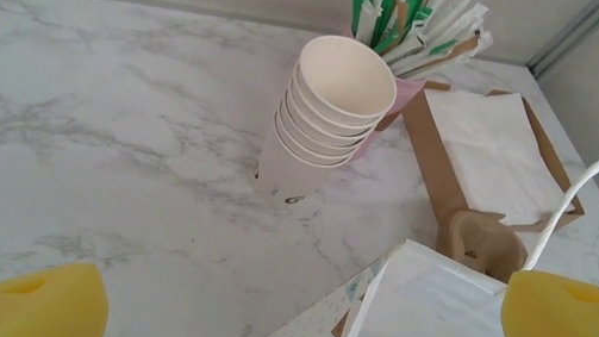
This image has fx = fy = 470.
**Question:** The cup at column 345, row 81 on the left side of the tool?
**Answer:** no

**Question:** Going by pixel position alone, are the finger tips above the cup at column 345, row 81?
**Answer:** No.

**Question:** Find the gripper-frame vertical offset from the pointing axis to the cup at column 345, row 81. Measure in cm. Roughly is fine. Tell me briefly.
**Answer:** It's 8 cm down.

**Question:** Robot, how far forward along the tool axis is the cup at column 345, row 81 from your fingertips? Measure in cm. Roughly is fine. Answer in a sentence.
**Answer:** The axial distance from the jaws to the cup at column 345, row 81 is 32 cm.

